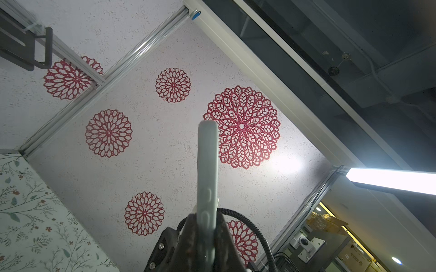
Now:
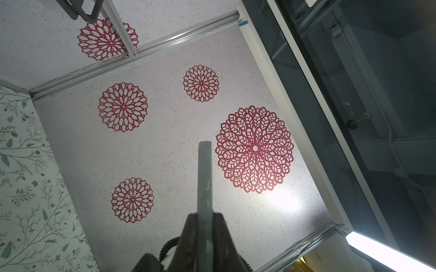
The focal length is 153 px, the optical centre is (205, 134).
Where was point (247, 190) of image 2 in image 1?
[246, 167]
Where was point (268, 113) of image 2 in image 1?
[244, 89]
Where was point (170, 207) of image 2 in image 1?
[181, 207]
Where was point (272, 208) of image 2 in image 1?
[275, 175]
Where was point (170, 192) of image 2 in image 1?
[176, 194]
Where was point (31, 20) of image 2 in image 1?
out of view
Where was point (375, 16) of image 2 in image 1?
out of view
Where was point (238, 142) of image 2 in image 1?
[224, 126]
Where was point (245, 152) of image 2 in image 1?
[233, 133]
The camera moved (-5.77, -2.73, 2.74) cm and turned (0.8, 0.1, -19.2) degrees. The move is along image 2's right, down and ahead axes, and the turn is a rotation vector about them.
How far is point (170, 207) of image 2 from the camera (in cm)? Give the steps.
Same point in image 1: (181, 207)
Lens distortion: small, but non-square pixels can throw off triangulation
Depth ≈ 65.5 cm
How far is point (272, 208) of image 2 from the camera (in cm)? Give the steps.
Same point in image 1: (275, 175)
Lens distortion: small, but non-square pixels can throw off triangulation
Depth ≈ 69.8 cm
